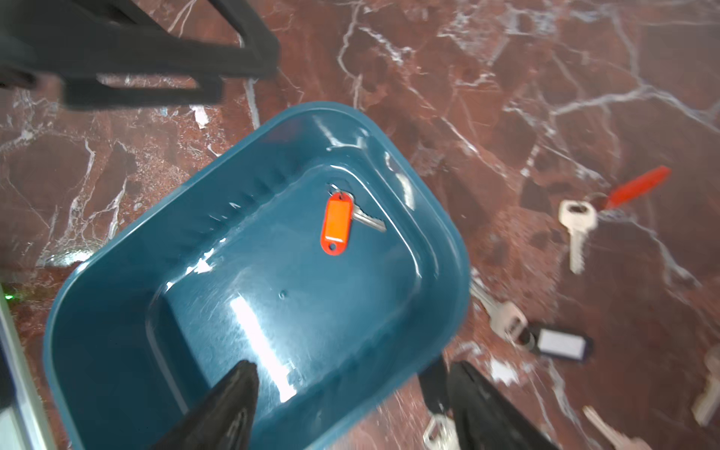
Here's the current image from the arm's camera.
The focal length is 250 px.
(1) What horizontal-and-vertical displacement aligns the gripper with the silver key seen at 578,214? Use cm. Use a full sentence.
Solution: The sideways and vertical offset from the gripper's axis to the silver key seen at 578,214 is 17.8 centimeters to the right and 0.7 centimeters up.
(2) Up or down, and how much, to bring the fingers in line with the red-tagged key seen at 648,180 in the wrist camera picture? Use cm. Use a full sentence.
Solution: On the wrist cam picture, the red-tagged key seen at 648,180 is away from where the fingers aim, vertically, by 3.4 centimeters up.
(3) Check: the red-tagged key seen at 648,180 lies to the left of the end effector?
Solution: No
(4) How far must I push the gripper forward so the fingertips line up with the silver key seen at 578,214? Use cm. Use a full sentence.
Solution: To be level with the silver key seen at 578,214, the gripper must still advance 12.1 centimeters.
